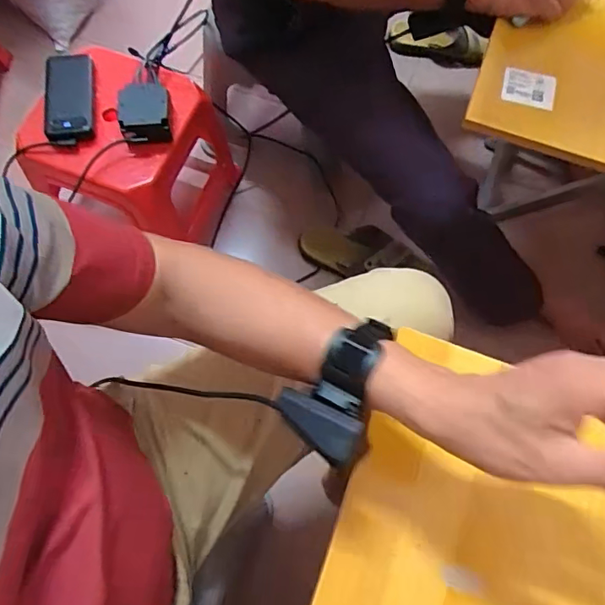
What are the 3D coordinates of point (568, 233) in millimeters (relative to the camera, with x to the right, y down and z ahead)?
(616, -160, 1176)

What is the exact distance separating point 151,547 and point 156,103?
2.030ft

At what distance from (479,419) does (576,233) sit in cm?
103.8

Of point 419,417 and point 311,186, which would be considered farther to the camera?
point 311,186

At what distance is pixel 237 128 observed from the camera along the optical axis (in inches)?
39.34

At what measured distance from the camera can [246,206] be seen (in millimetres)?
1111

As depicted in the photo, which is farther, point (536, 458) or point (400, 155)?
point (400, 155)

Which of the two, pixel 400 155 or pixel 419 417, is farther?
pixel 400 155

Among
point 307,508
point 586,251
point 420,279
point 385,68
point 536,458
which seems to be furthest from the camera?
point 586,251

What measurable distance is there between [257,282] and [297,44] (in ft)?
1.76

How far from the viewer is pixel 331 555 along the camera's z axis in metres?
0.41

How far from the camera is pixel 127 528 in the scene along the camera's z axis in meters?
0.37

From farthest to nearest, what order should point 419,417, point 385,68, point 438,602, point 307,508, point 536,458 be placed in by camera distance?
point 307,508
point 385,68
point 438,602
point 419,417
point 536,458

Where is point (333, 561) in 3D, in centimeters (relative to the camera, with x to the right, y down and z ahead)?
(2.5, 20.7, 40.7)

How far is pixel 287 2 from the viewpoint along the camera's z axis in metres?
0.68

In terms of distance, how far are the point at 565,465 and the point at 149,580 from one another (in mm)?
311

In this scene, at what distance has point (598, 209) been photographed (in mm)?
1106

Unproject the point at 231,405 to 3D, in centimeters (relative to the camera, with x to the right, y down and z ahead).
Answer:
(-6.8, 9.9, 49.2)

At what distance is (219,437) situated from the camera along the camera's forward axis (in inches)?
19.41

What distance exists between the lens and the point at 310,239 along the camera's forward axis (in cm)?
107.5

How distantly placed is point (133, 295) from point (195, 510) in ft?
0.81

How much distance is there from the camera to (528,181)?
1.16 metres

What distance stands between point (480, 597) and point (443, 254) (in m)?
0.55
